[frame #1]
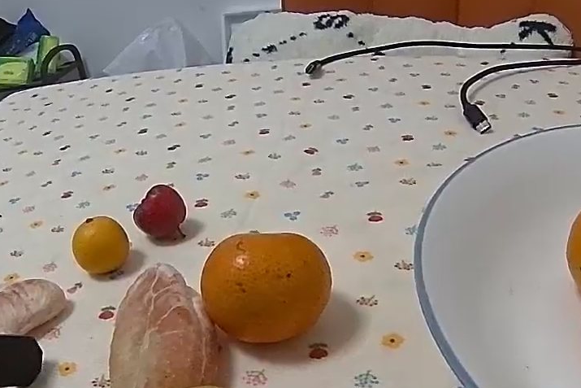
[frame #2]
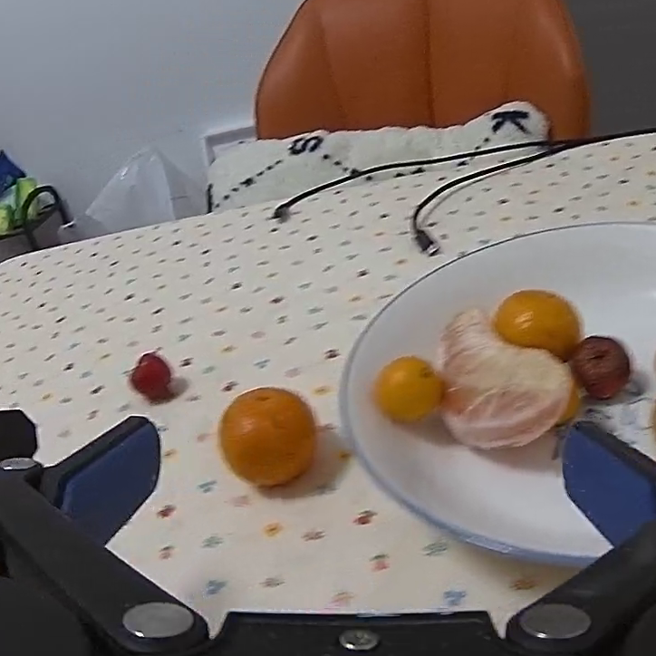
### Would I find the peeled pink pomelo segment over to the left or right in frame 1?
left

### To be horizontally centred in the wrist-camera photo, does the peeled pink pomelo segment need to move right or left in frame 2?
left

